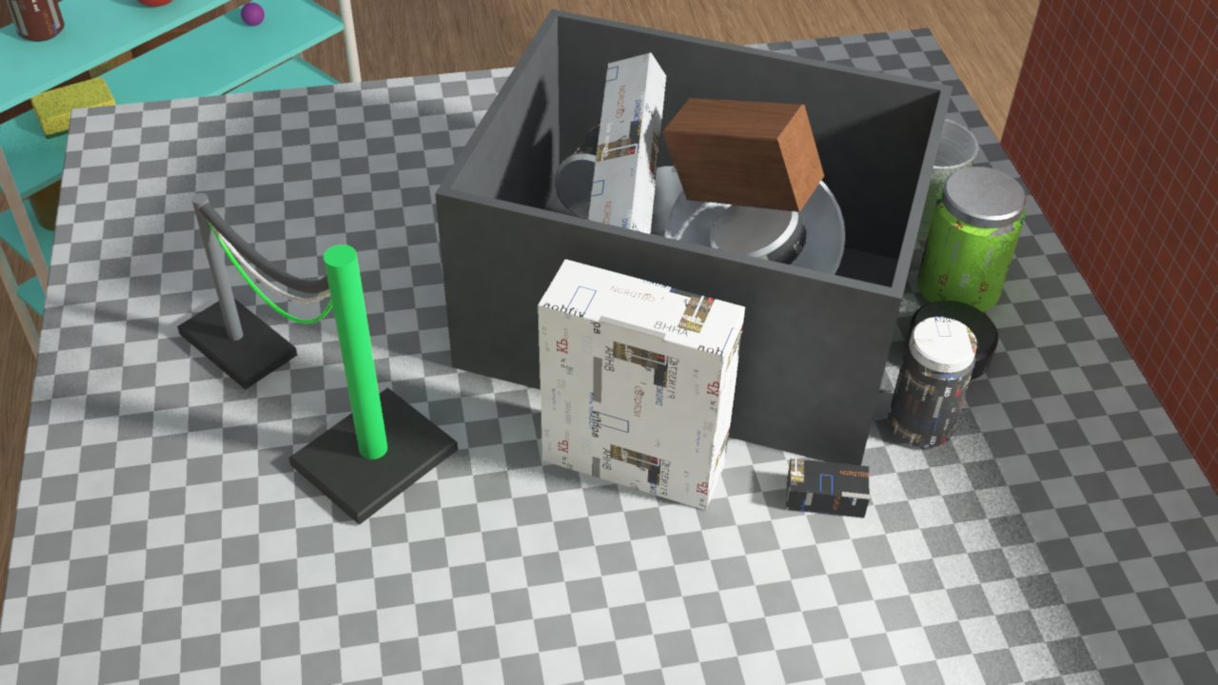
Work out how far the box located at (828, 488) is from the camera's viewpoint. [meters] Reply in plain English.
The z-distance from the camera to the box located at (828, 488) is 1.18 m.
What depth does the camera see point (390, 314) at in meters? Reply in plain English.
The camera's distance to point (390, 314) comes out to 1.36 m.
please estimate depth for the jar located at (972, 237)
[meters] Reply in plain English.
The distance between the lens and the jar located at (972, 237) is 1.30 m.
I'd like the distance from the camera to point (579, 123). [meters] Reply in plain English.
Along the camera's viewing axis, point (579, 123) is 1.43 m out.
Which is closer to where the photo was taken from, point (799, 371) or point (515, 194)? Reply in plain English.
Of the two, point (799, 371) and point (515, 194), the one nearest the camera is point (799, 371).
